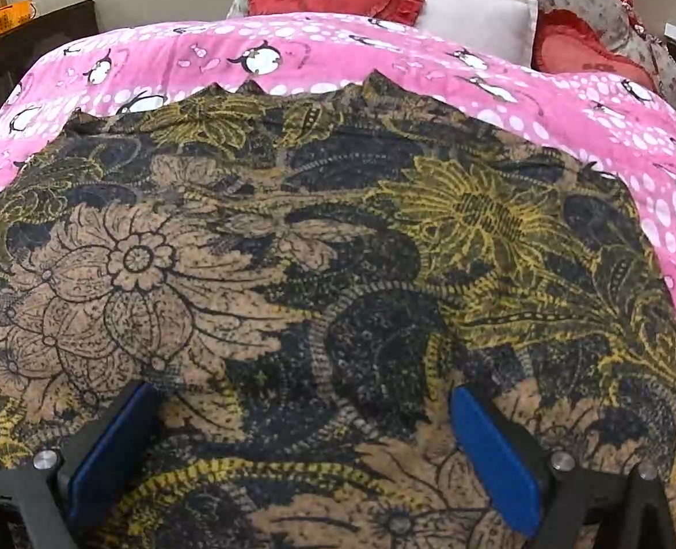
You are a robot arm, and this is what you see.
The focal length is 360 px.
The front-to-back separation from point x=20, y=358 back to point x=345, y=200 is 6 centimetres.
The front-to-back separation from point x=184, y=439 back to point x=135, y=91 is 17 centimetres.
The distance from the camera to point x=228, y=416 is 9 centimetres.
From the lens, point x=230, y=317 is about 11 centimetres away.
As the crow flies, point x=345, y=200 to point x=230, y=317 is 8 centimetres.
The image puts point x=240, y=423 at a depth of 9 centimetres.
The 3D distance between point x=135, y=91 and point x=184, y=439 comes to 31 centimetres.
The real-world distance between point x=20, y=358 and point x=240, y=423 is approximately 10 centimetres.
